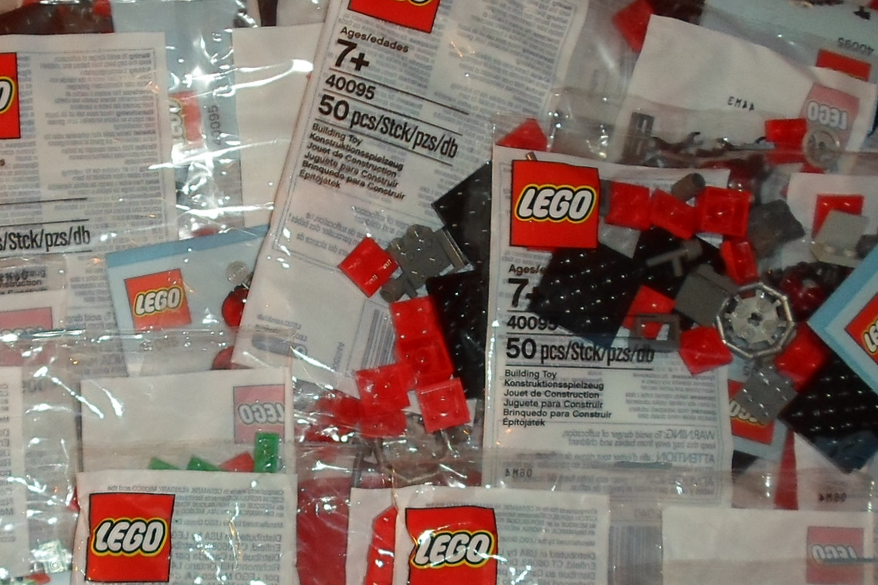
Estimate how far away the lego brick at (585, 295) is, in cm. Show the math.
Opposite edges: (543, 270), (628, 312)
True size: about 3.4 cm
Apparent size = sqrt((628 - 543)^2 + (312 - 270)^2) = 95 px
Focal length: about 1400 px
Distance from the camera = focal length * true size / apparent size = 1400 * 3.4 / 95 = 50.1 cm
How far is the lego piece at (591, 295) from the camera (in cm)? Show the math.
Opposite edges: (544, 269), (629, 311)
True size: about 3.3 cm
Apparent size = sqrt((629 - 544)^2 + (311 - 269)^2) = 95 px
Distance from the camera = focal length * true size / apparent size = 1400 * 3.3 / 95 = 48.6 cm
